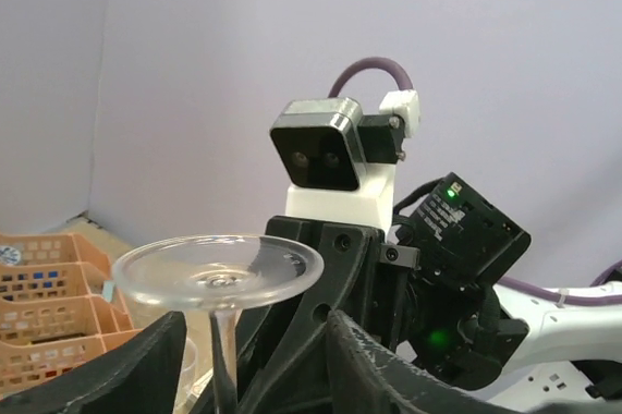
> Distance between end-effector fingertips and the stem near (223, 320) in cm? Reply in plain English.
The distance from the fingertips to the stem near (223, 320) is 1.3 cm.
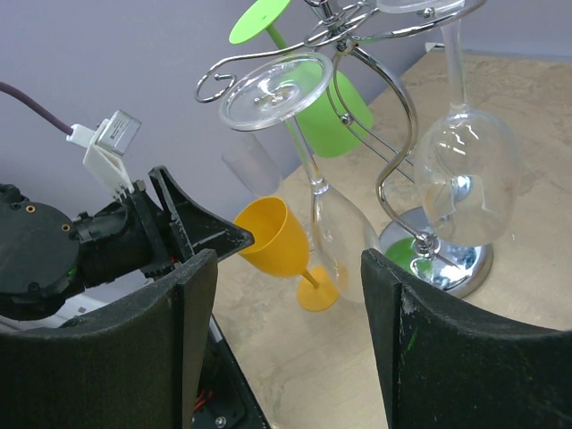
> Distance between end-effector fingertips and the stem near (451, 31) in cm? Reply in plain English.
The distance from the fingertips to the stem near (451, 31) is 14.8 cm.
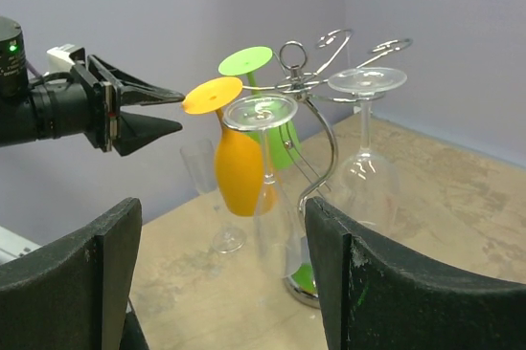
> Distance between end-effector fingertips and the stem near (365, 106) in cm? Reply in plain English.
The distance from the fingertips to the stem near (365, 106) is 24.1 cm.
